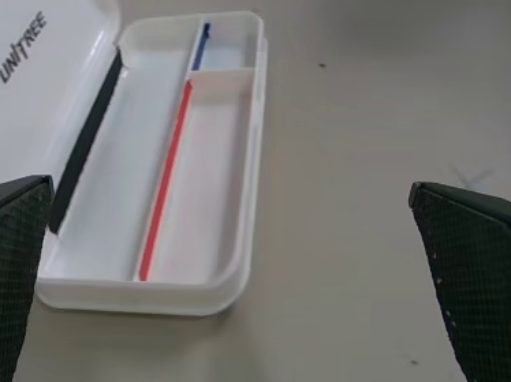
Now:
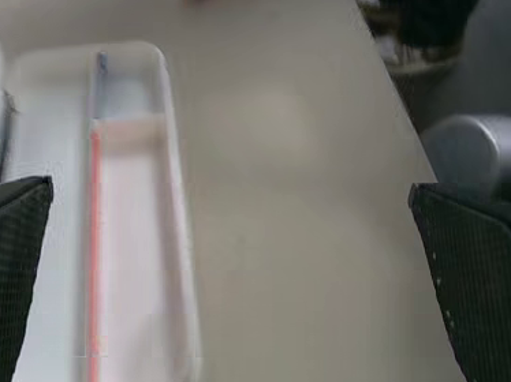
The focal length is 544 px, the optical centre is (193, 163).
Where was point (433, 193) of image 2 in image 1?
on the gripper
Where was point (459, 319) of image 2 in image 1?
on the gripper
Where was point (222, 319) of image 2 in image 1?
out of view
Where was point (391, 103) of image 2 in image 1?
out of view
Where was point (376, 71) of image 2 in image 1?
out of view
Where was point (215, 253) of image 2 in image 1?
out of view
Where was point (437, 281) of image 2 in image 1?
on the gripper
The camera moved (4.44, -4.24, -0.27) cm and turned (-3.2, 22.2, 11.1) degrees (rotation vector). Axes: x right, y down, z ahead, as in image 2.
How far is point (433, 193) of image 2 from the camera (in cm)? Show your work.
In image 1: it moves with the camera, so can't triangulate
Depth by eye ≈ 9.5 cm
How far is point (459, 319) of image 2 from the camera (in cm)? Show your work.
In image 1: it moves with the camera, so can't triangulate
Depth by eye ≈ 8.3 cm
